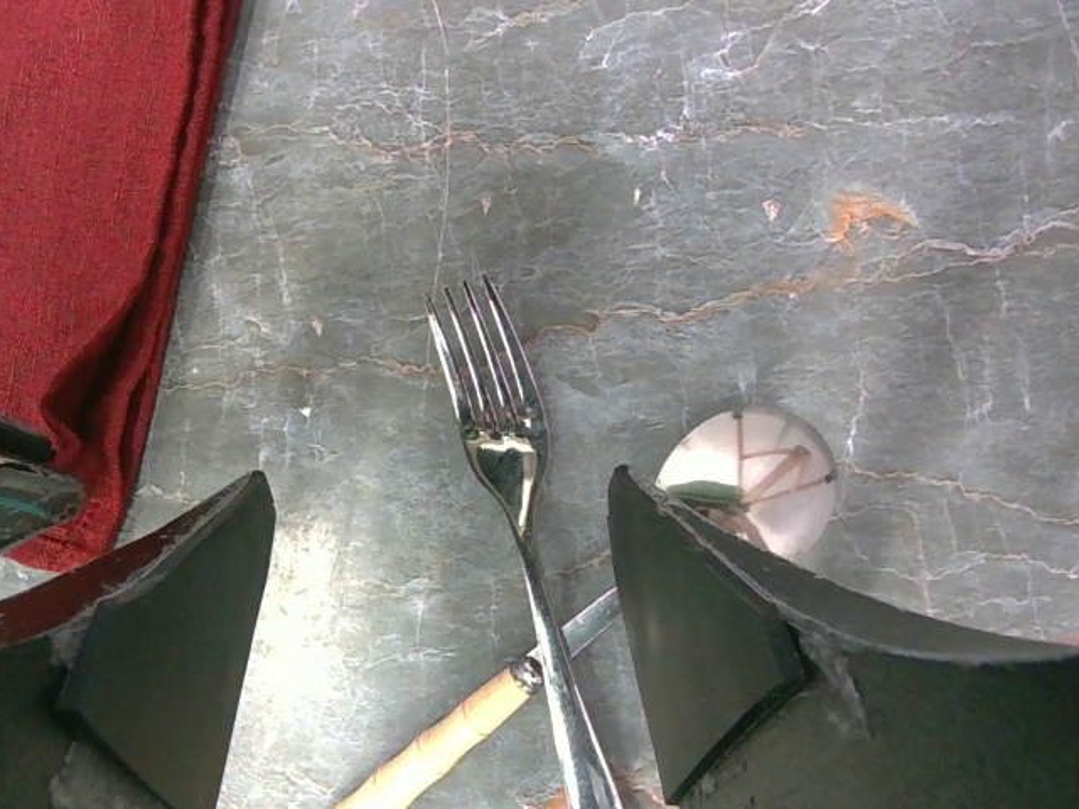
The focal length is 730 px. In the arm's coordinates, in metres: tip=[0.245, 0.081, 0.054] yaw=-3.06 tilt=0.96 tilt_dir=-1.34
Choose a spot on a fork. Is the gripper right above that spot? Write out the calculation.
Fork: at (501, 430)
Spot straight below the gripper: (474, 480)
Gap right in the picture ≈ 0.007 m
Gap up in the picture ≈ 0.012 m
Picture right, in the arm's axes = (cos(yaw), sin(yaw)) = (cos(-3.06), sin(-3.06)) = (-0.997, -0.082)
Picture up, in the arm's axes = (-sin(yaw), cos(yaw)) = (0.082, -0.997)
Move = gap right · picture right + gap up · picture up = 0.007 · (-0.997, -0.082) + 0.012 · (0.082, -0.997) = (-0.006, -0.013) m
New position = tip + move = (0.245, 0.081) + (-0.006, -0.013) = (0.239, 0.068) m
Length of the move = √((-0.006)² + (-0.013)²) = 0.014 m
Lined up (within 0.02 m)? 0.014 < 0.02, so yes
